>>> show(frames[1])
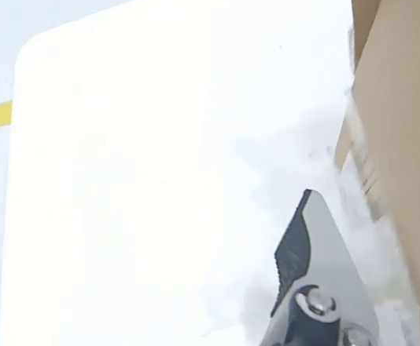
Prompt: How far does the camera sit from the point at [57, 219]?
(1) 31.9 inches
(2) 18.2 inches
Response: 2

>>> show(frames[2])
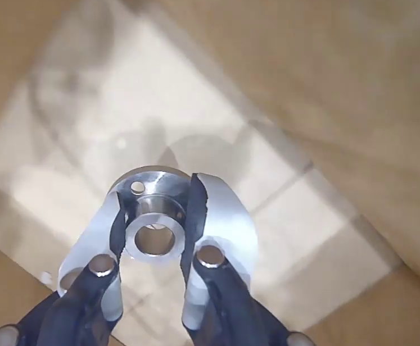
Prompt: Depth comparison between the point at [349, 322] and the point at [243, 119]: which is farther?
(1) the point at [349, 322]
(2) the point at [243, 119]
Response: 1

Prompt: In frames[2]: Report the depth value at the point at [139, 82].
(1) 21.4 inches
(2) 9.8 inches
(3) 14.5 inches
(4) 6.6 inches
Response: 4

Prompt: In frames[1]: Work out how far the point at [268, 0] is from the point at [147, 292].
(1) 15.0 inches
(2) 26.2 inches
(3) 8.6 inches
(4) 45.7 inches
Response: 1

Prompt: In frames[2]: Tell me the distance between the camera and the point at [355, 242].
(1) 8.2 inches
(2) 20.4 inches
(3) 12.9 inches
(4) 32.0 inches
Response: 1

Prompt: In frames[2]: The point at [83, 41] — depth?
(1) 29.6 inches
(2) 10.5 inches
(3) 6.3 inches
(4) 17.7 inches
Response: 3

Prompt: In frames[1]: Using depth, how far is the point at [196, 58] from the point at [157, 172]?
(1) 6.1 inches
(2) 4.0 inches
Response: 1

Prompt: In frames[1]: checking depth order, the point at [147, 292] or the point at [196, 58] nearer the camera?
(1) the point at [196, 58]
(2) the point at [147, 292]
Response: 2

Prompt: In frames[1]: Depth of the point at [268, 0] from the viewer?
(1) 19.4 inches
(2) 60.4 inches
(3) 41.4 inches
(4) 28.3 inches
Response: 1

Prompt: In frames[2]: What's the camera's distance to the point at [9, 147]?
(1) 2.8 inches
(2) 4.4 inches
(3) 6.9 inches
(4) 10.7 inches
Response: 3

